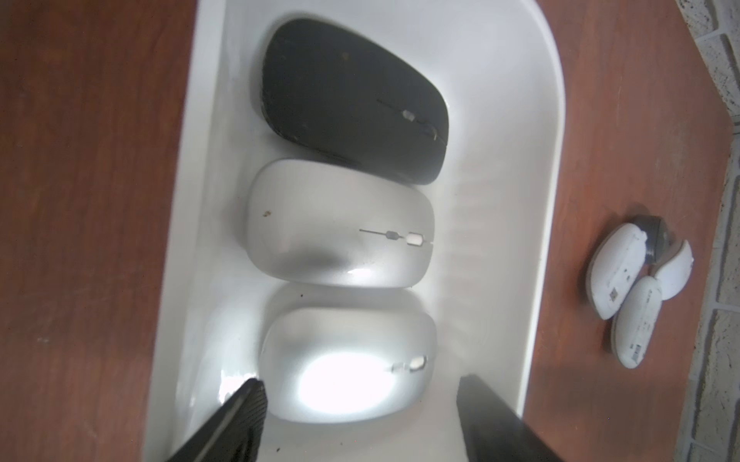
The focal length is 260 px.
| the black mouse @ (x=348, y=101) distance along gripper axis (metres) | 0.074 |
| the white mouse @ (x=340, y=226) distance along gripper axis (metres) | 0.049 |
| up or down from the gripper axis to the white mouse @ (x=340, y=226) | up |
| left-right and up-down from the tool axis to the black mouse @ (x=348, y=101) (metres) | left by 0.008, then up by 0.087 |
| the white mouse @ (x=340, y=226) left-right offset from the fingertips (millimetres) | left by 11 |
